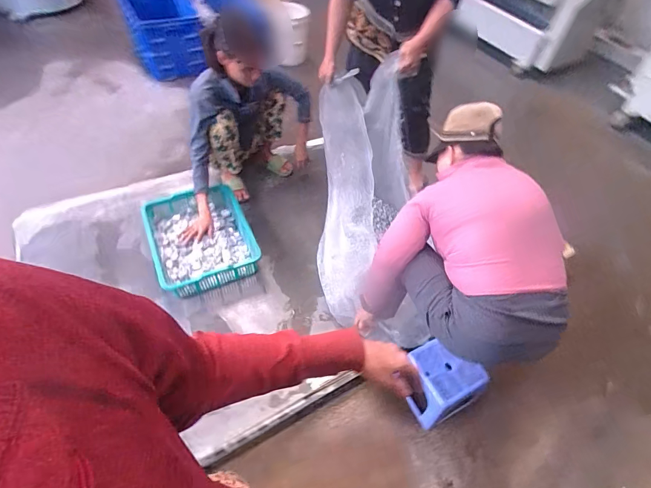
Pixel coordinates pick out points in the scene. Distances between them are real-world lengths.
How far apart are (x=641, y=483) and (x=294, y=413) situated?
1270 mm

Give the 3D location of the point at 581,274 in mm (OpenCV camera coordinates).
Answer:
(1300, 155, 1786)

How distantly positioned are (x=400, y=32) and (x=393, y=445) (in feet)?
5.027

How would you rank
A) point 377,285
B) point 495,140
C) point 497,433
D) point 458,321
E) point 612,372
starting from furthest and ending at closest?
point 612,372 > point 497,433 > point 377,285 > point 495,140 > point 458,321

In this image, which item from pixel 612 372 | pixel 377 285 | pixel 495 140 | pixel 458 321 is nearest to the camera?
pixel 458 321

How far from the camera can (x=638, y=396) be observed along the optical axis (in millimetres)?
1416

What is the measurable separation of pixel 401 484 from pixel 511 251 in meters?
0.879

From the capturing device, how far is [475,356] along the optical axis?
3.212ft

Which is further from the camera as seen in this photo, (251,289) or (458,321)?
(251,289)

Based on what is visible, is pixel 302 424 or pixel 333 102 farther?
pixel 333 102

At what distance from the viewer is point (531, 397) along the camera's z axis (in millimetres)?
1400

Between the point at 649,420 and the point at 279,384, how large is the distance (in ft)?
5.565

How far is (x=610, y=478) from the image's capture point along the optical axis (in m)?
1.231

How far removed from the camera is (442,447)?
127.6 cm

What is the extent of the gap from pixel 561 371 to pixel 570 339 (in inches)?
6.48

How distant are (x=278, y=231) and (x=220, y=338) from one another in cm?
144.1

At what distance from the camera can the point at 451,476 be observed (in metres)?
1.219

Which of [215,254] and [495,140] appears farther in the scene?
[215,254]

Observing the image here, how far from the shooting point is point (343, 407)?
1334 millimetres

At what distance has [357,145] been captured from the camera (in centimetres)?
155.1

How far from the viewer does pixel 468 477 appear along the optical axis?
1.223m

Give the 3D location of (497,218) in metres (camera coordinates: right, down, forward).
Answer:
(0.440, -0.064, 0.923)

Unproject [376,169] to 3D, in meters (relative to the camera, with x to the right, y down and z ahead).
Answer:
(0.223, -0.318, 1.599)
